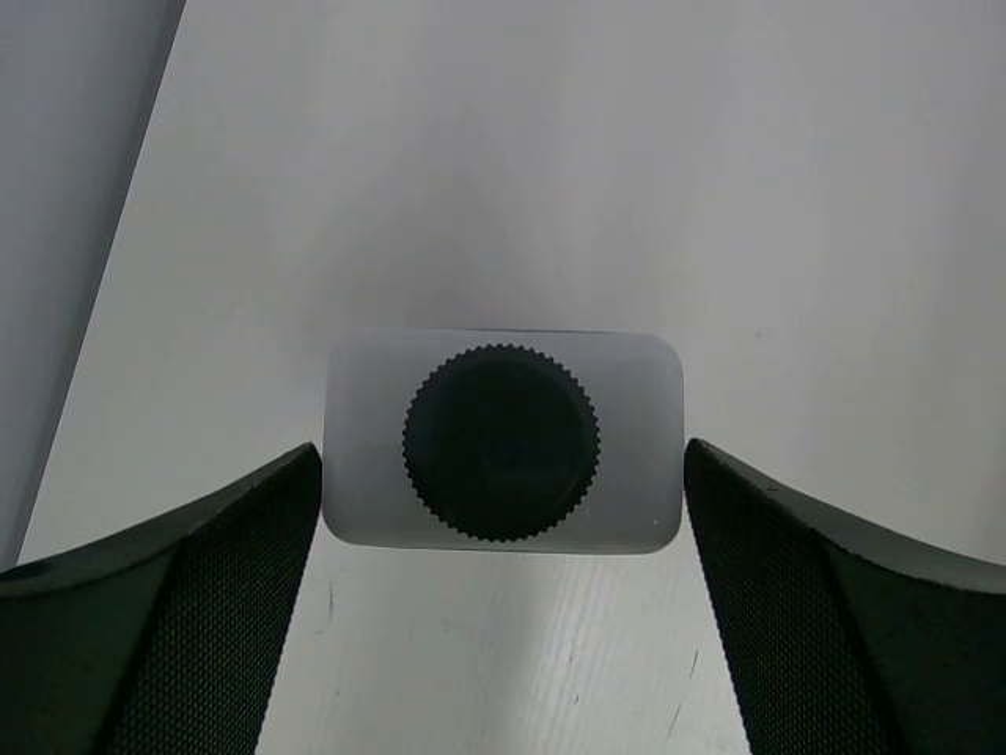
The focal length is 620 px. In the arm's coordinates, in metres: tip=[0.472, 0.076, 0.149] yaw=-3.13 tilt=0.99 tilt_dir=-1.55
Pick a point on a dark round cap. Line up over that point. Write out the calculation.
Dark round cap: at (500, 444)
Going straight down, the gripper lands at: (500, 455)
Error right in the image: about 0.002 m
Error up in the image: about 0.002 m
Image right, in the arm's axes = (cos(yaw), sin(yaw)) = (cos(-3.13), sin(-3.13)) = (-1.000, -0.012)
Image up, in the arm's axes = (-sin(yaw), cos(yaw)) = (0.012, -1.000)
Move = error right * image right + error up * image up = 0.002 * (-1.000, -0.012) + 0.002 * (0.012, -1.000) = (-0.002, -0.002) m
New position = tip + move = (0.472, 0.076) + (-0.002, -0.002) = (0.470, 0.074) m
Length of the move = sqrt((-0.002)^2 + (-0.002)^2) = 0.003 m
Lined up before the move (within 0.02 m)? 0.003 < 0.02, so yes
